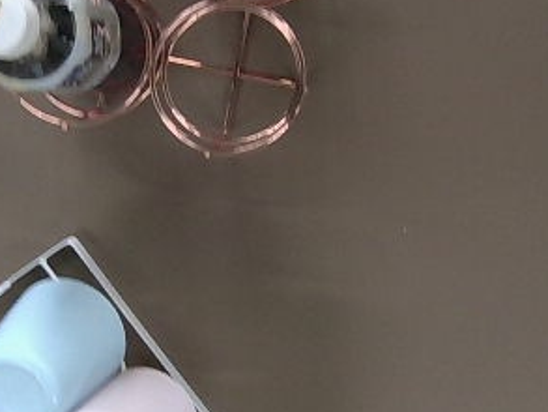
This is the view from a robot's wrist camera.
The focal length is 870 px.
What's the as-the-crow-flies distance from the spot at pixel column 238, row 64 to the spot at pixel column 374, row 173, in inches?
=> 4.6 in
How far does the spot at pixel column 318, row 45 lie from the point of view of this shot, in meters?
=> 0.579 m
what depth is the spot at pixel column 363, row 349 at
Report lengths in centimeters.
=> 61.8 cm
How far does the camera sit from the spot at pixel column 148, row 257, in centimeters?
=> 60.6 cm
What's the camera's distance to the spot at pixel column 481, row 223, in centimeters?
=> 60.0 cm
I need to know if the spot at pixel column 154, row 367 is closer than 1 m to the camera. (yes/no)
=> yes
